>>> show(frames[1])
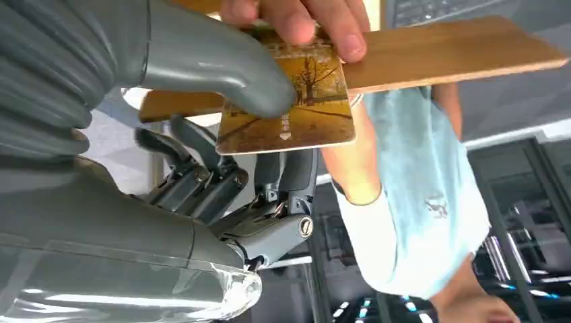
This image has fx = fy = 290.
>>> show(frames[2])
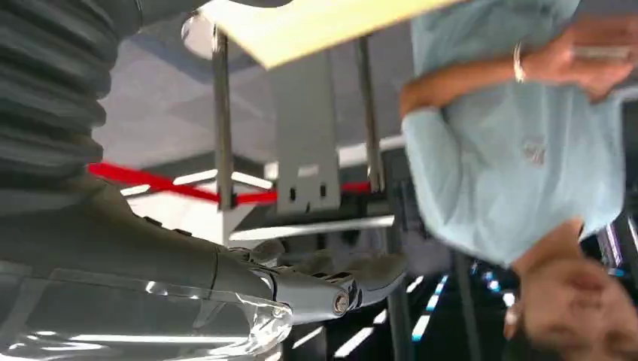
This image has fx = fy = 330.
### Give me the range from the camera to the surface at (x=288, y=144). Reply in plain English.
Somewhere near 1.10 m.

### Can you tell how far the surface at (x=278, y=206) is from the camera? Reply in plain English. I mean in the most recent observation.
Approximately 1.04 m.

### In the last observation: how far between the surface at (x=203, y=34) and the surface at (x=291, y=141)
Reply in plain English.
Estimated: 0.94 m.

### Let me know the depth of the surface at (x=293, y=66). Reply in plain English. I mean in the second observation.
1.19 m.

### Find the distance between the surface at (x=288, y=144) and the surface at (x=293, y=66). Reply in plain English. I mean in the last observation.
Somewhere around 0.31 m.

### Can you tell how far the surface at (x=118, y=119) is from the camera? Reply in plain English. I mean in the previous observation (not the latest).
It's about 1.87 m away.

